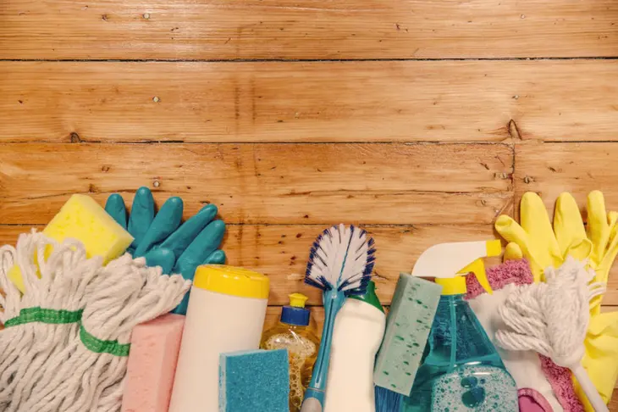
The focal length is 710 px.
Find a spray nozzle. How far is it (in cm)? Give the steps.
Location: (456, 264)
Endpoints: (412, 272), (501, 252)
Size in pixels = sqrt((501 - 412)**2 + (272 - 252)**2) = 91 px
True size ~ 10.2 cm
Depth = focal length * true size / size in pixels = 710 * 10.2 / 91 = 79.6 cm
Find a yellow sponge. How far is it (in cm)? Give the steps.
Location: (85, 231)
Endpoints: (9, 270), (116, 222)
Size in pixels = sqrt((116 - 9)**2 + (270 - 222)**2) = 117 px
True size ~ 12.7 cm
Depth = focal length * true size / size in pixels = 710 * 12.7 / 117 = 77.1 cm
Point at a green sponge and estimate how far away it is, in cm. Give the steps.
Location: (406, 333)
Endpoints: (390, 389), (421, 279)
Size in pixels = sqrt((421 - 390)**2 + (389 - 279)**2) = 114 px
True size ~ 12.2 cm
Depth = focal length * true size / size in pixels = 710 * 12.2 / 114 = 76.0 cm
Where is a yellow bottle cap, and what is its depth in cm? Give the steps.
Location: (232, 281)
Endpoints: (195, 275), (269, 287)
Size in pixels = sqrt((269 - 195)**2 + (287 - 275)**2) = 75 px
True size ~ 7.8 cm
Depth = focal length * true size / size in pixels = 710 * 7.8 / 75 = 73.8 cm
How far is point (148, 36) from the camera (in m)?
0.829
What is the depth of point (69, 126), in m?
0.831
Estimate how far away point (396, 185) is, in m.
0.835
